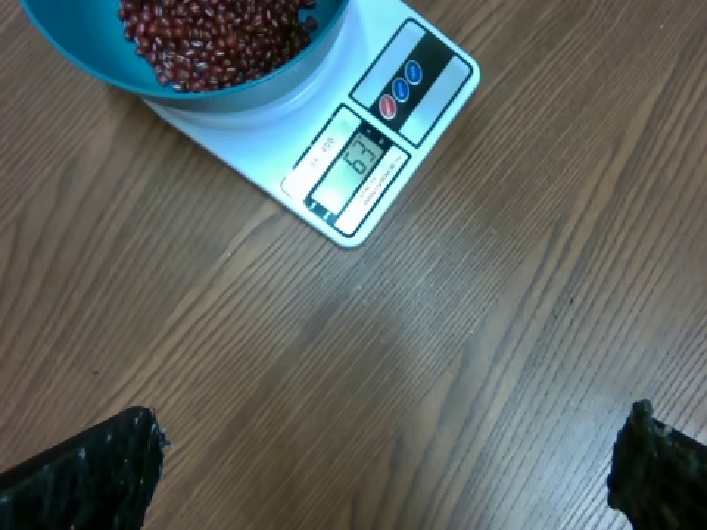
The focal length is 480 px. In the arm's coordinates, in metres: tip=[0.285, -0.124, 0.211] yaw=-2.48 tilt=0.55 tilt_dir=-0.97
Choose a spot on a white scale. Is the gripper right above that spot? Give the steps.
White scale: at (329, 147)
Where the gripper would land: (380, 349)
Offset right in the picture ~ -0.034 m
Offset up in the picture ~ 0.125 m
Picture right, in the arm's axes = (cos(yaw), sin(yaw)) = (cos(-2.48), sin(-2.48)) = (-0.789, -0.614)
Picture up, in the arm's axes = (-sin(yaw), cos(yaw)) = (0.614, -0.789)
Move = offset right * picture right + offset up * picture up = -0.034 * (-0.789, -0.614) + 0.125 * (0.614, -0.789) = (0.104, -0.078) m
Goal = tip + move = (0.285, -0.124) + (0.104, -0.078) = (0.389, -0.202) m
Distance to move = sqrt(0.104**2 + (-0.078)**2) = 0.130 m
Lined up (within 0.02 m)? 0.130 >= 0.02, so no
